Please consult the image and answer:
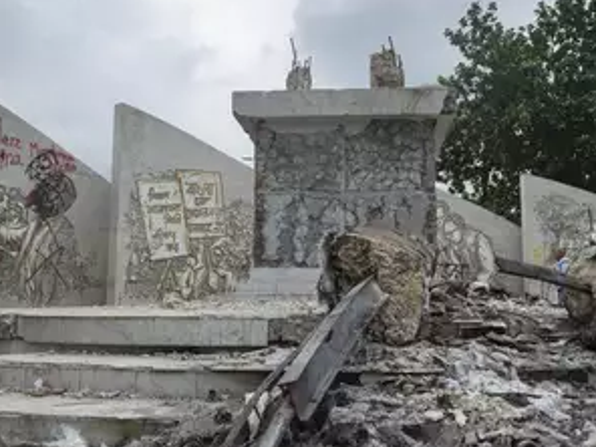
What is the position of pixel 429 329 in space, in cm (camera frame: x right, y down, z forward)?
(92, 73, 470)

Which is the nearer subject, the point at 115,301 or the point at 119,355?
the point at 119,355

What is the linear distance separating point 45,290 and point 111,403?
439 inches

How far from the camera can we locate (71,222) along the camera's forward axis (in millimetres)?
14998

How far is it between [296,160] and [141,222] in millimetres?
9033

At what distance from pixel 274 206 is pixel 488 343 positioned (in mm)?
2891

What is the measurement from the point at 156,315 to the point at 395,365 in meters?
2.05

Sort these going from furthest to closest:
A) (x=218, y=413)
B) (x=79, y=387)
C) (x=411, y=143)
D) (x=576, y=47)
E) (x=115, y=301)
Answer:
(x=576, y=47) → (x=115, y=301) → (x=411, y=143) → (x=79, y=387) → (x=218, y=413)

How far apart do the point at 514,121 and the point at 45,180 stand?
14139mm

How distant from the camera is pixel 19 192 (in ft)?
46.2

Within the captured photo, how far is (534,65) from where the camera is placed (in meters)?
21.2

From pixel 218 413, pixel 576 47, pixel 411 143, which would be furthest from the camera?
pixel 576 47

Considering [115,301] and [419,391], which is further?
[115,301]

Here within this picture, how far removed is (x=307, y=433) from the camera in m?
3.13

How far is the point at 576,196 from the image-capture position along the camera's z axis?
16201 mm

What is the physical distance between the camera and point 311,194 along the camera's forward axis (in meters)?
6.79

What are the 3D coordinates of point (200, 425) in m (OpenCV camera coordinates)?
(-0.47, 0.98, 3.41)

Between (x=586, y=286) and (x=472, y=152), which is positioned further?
(x=472, y=152)

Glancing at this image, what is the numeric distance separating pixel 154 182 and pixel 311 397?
1271 centimetres

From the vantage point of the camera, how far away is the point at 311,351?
3.17 metres

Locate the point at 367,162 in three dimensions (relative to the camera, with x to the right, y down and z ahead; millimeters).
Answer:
(703, -616, 6746)

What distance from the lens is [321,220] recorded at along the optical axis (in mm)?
6749

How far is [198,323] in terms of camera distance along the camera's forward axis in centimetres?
489
